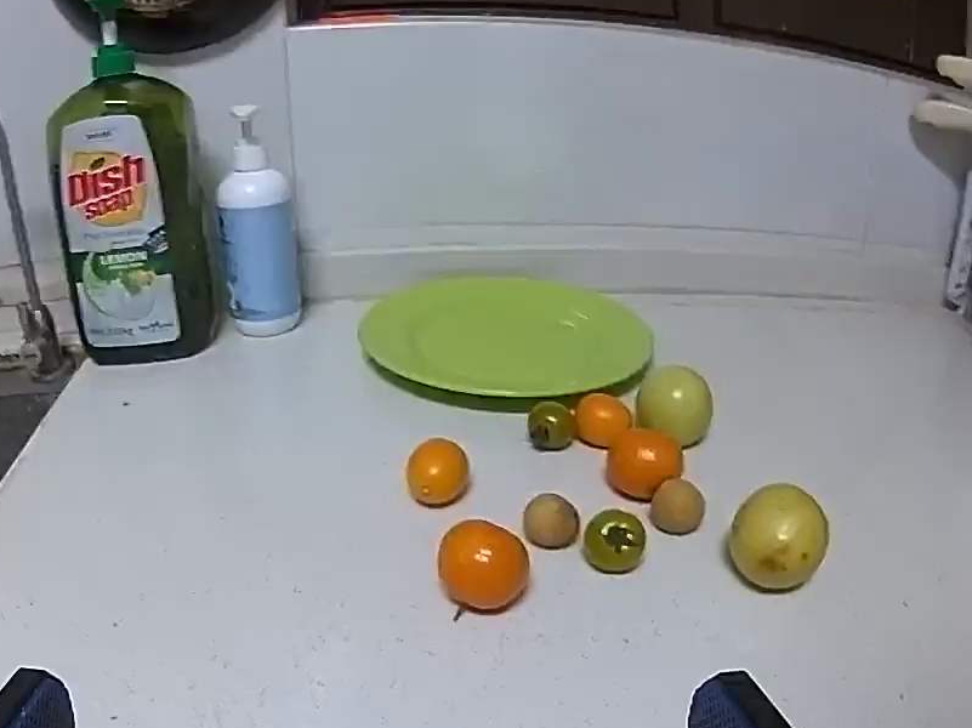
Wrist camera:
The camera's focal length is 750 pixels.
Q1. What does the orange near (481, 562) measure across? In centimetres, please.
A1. about 3.9 centimetres

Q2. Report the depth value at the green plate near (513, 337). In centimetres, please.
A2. about 57.0 centimetres

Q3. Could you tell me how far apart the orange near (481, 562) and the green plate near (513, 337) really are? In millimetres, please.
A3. about 300 millimetres

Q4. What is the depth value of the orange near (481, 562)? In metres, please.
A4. about 0.312 metres

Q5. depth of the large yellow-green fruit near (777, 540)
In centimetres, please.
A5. about 30.5 centimetres

